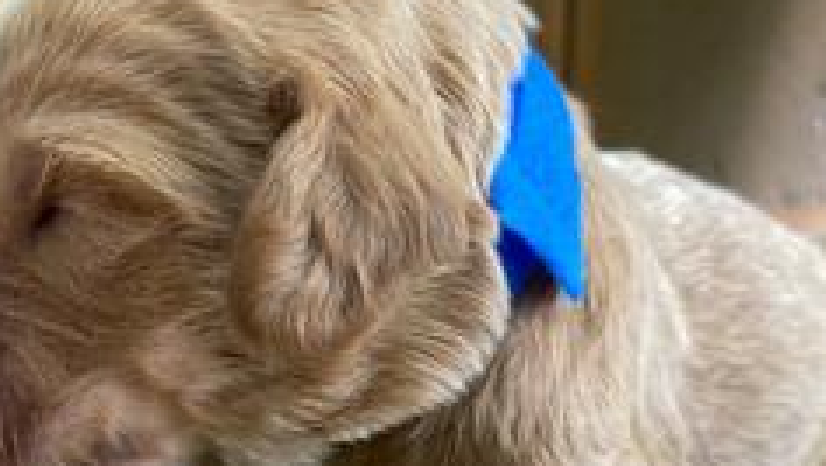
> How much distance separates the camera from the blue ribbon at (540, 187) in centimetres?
27.2
